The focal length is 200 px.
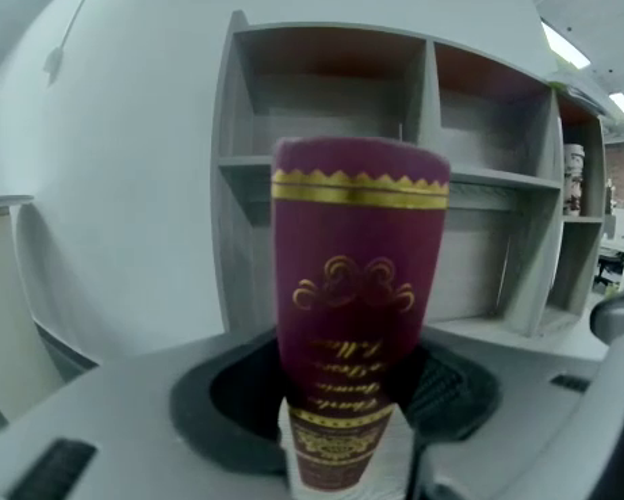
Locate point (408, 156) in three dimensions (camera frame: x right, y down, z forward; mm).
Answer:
(25, -24, 46)

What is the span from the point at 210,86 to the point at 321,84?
235mm

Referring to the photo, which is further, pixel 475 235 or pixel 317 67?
pixel 475 235

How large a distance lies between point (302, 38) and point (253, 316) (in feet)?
1.629

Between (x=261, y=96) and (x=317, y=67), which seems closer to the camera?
(x=317, y=67)

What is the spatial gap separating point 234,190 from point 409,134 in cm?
31.3

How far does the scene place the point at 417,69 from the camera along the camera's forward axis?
8.93 inches

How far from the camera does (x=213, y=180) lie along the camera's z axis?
0.830 ft

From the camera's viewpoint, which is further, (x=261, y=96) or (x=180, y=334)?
(x=180, y=334)

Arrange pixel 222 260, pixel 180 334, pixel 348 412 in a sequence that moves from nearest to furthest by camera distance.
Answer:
1. pixel 348 412
2. pixel 222 260
3. pixel 180 334

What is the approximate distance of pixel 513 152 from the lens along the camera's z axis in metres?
0.306

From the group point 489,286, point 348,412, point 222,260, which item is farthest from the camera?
point 489,286

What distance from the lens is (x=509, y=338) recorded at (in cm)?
31.7

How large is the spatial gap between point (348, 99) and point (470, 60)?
234mm

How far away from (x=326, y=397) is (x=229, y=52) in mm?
382

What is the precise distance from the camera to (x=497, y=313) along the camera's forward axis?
1.296 ft

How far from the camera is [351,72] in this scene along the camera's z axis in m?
0.292

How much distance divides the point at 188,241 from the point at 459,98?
2.191 feet

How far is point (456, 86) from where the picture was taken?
270 millimetres

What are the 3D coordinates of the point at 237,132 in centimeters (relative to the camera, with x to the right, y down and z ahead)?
(-12.3, -18.2, 28.7)

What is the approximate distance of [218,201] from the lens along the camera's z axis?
0.264m

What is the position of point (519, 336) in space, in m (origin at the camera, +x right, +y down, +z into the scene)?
(0.444, 0.212, 0.307)

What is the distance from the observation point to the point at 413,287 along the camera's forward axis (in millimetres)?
58
